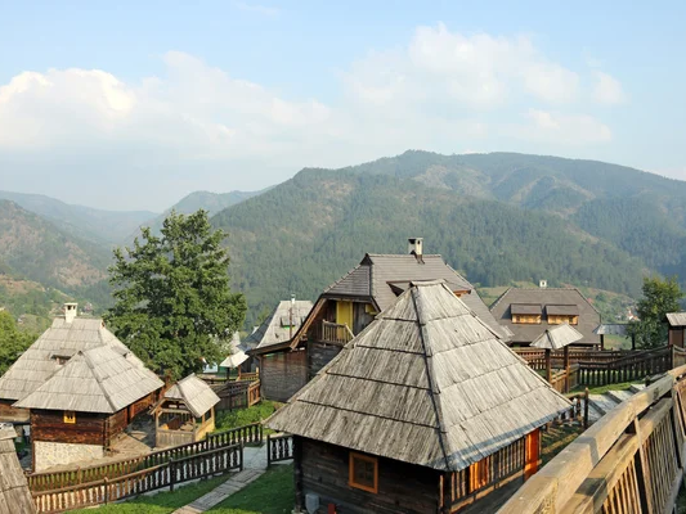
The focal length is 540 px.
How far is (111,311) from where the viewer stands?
108 ft

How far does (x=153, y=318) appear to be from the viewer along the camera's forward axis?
3275cm

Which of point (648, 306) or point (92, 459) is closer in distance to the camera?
point (92, 459)

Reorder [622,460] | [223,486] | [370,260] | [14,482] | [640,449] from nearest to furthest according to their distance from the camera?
1. [622,460]
2. [640,449]
3. [14,482]
4. [223,486]
5. [370,260]

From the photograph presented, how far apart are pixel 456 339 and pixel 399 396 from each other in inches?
82.2

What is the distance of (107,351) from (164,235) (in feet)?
31.6

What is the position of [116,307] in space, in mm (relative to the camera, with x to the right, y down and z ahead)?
(-13890, 3129, 33039)

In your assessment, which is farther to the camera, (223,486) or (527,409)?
(223,486)

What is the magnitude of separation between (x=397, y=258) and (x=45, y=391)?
56.0 feet

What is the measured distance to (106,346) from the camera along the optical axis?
28145mm

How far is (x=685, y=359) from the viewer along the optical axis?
18331mm

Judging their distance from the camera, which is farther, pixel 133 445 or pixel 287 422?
pixel 133 445

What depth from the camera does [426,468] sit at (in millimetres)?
10646

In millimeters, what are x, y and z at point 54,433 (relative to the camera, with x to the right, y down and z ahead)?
(-12970, 7969, 24216)

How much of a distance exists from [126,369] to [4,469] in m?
16.5

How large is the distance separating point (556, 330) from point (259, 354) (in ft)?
47.6

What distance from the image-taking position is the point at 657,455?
5680 millimetres

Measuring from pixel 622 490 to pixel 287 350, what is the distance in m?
24.5

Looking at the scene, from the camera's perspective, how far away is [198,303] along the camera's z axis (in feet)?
107

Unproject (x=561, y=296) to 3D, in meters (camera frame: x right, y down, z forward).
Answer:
(19.37, 3.49, 48.07)

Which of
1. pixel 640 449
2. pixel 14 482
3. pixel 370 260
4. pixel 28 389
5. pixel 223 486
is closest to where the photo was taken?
pixel 640 449

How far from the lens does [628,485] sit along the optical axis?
4.36 meters

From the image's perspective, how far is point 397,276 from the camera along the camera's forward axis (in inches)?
919
